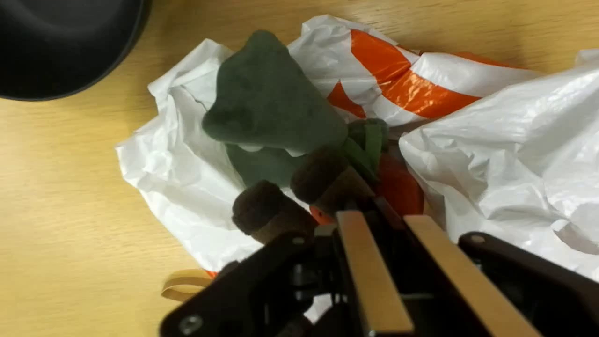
distance camera the green plush near (276,100)
(in centimeters)
=> approx. 19.2 cm
For this image, determine the depth of pixel (154,233). (in centimeters)
=> approx. 34.6 cm
Let me know the depth of pixel (380,200). (in centimeters)
=> approx. 15.8 cm
Compute the depth of pixel (73,305) in camera coordinates. (in centimeters)
=> approx. 39.1 cm
